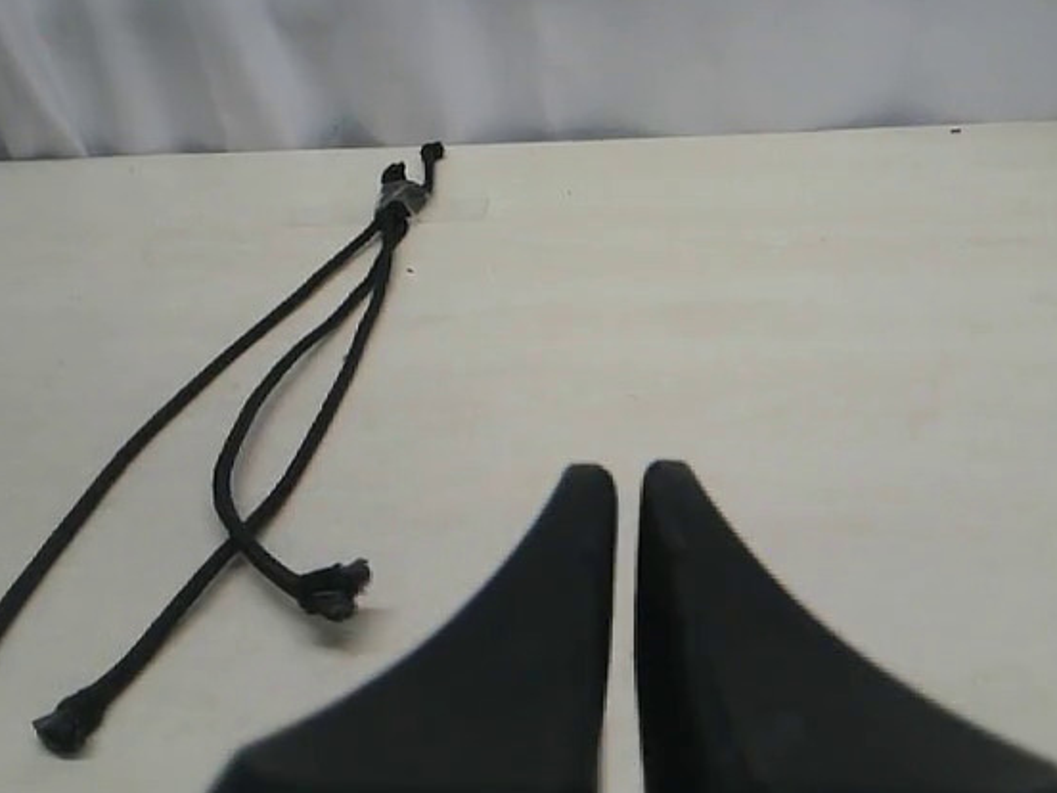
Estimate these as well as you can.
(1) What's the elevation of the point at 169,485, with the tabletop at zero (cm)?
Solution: 0.0
